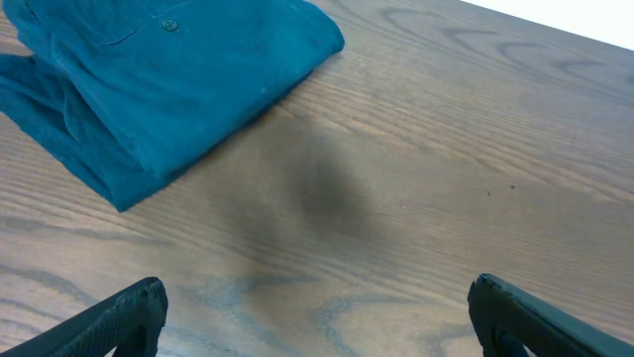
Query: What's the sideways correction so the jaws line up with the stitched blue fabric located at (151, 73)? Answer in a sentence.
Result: The sideways correction needed to align the end effector with the stitched blue fabric located at (151, 73) is 15.6 cm left.
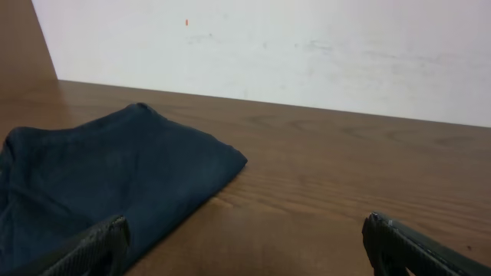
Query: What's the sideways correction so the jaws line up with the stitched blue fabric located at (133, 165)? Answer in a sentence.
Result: The sideways correction needed to align the end effector with the stitched blue fabric located at (133, 165) is 14.1 cm left.
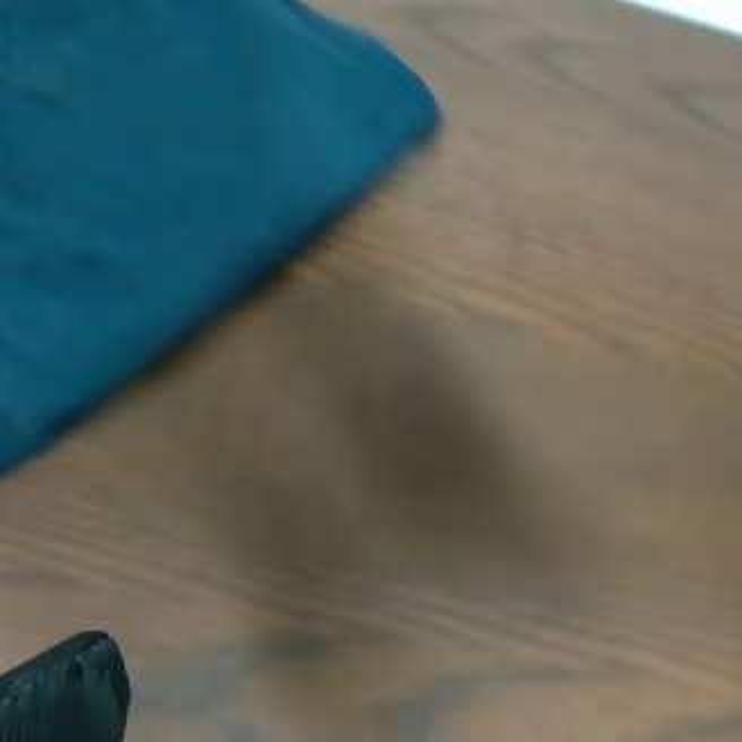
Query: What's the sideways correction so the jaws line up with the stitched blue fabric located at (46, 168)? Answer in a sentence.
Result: The sideways correction needed to align the end effector with the stitched blue fabric located at (46, 168) is 18.4 cm left.
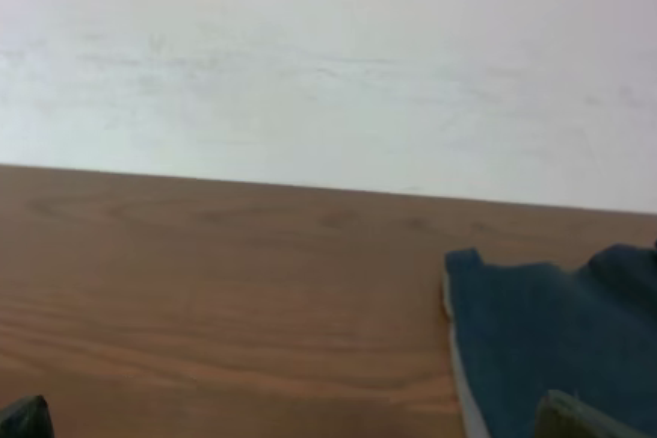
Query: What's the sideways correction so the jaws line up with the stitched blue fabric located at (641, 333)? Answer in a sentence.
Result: The sideways correction needed to align the end effector with the stitched blue fabric located at (641, 333) is 25.6 cm right.
